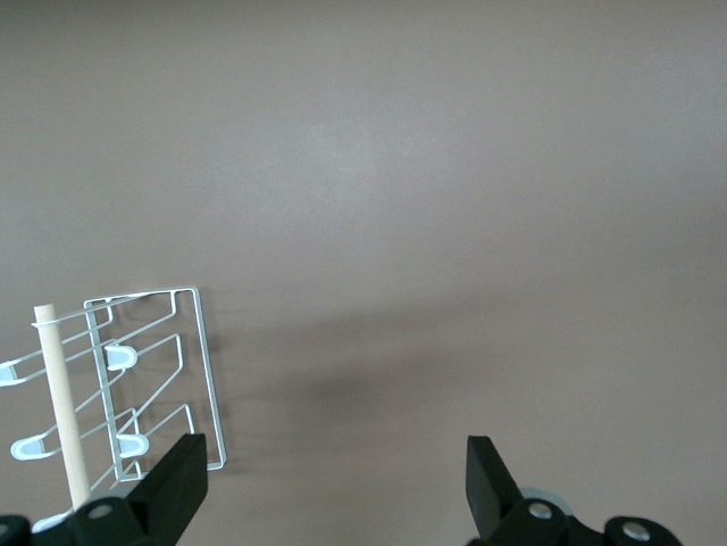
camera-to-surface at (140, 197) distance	50.7cm
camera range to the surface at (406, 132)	50.5cm
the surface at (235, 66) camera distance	49.2cm
